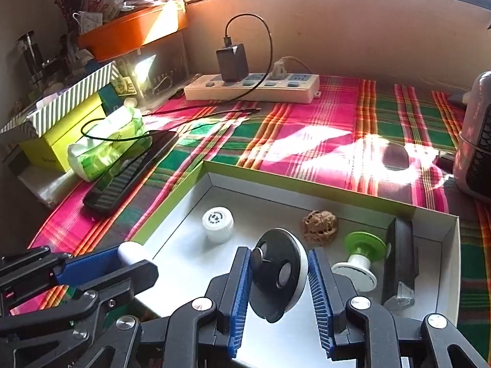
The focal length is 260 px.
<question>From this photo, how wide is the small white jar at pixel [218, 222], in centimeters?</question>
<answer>About 2.6 cm.</answer>
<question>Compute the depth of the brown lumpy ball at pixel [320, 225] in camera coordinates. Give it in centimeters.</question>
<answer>About 18.9 cm.</answer>
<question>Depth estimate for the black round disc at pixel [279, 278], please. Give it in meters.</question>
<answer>About 0.103 m.</answer>
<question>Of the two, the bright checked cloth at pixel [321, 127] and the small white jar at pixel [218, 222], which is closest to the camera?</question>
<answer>The small white jar.</answer>
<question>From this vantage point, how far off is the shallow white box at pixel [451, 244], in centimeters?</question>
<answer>About 15.9 cm.</answer>
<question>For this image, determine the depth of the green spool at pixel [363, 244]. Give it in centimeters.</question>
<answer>About 17.1 cm.</answer>
